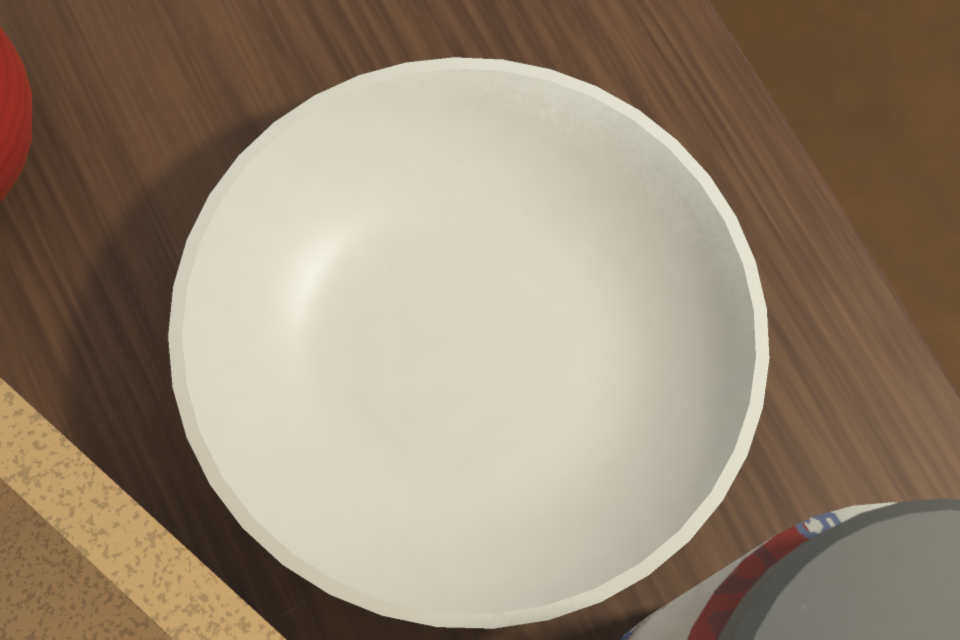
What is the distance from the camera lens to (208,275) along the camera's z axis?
0.301 meters

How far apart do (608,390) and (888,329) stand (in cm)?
7.4

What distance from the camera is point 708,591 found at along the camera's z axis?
203mm

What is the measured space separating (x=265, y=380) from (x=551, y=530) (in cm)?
7.4

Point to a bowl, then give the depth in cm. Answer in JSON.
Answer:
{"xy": [468, 343], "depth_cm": 32.0}

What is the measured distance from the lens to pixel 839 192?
102.2cm

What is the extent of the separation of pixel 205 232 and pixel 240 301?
0.062ft

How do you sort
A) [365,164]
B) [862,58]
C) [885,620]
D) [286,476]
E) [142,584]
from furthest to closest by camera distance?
[862,58]
[365,164]
[286,476]
[142,584]
[885,620]

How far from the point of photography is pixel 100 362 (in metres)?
0.318

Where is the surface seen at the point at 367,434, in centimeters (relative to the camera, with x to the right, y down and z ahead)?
(-2.6, 2.7, 31.2)

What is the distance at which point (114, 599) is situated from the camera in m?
0.297

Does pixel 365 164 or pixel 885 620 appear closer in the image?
pixel 885 620

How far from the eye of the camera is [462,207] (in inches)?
13.01

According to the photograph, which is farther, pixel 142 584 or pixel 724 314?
pixel 724 314

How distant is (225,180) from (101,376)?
0.186 ft

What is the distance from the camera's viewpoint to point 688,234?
316 millimetres

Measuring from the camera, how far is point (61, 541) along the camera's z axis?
0.987 ft

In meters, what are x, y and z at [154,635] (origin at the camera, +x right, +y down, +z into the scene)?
(-0.072, 0.070, 0.295)
